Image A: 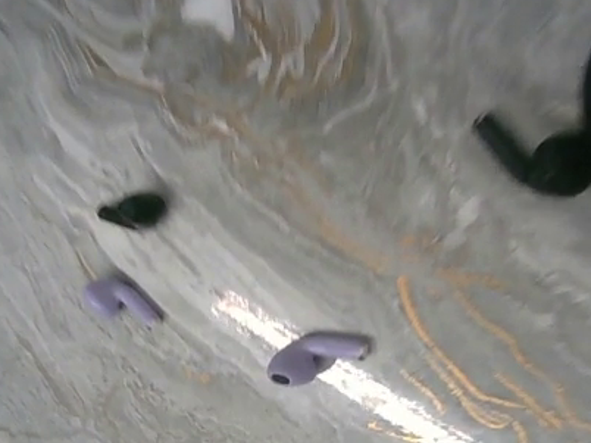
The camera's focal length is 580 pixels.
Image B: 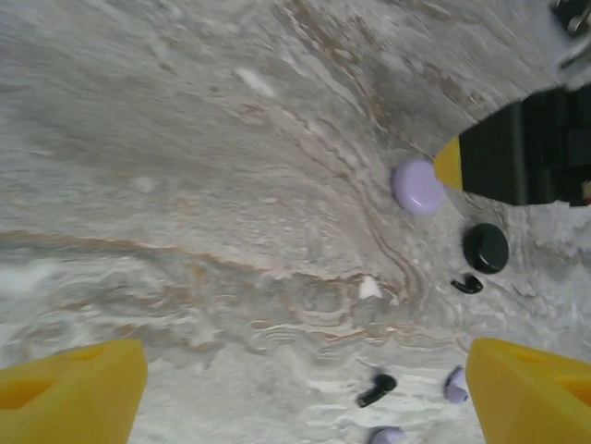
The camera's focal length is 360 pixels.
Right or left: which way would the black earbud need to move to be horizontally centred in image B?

Left.

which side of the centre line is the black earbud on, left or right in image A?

Left.

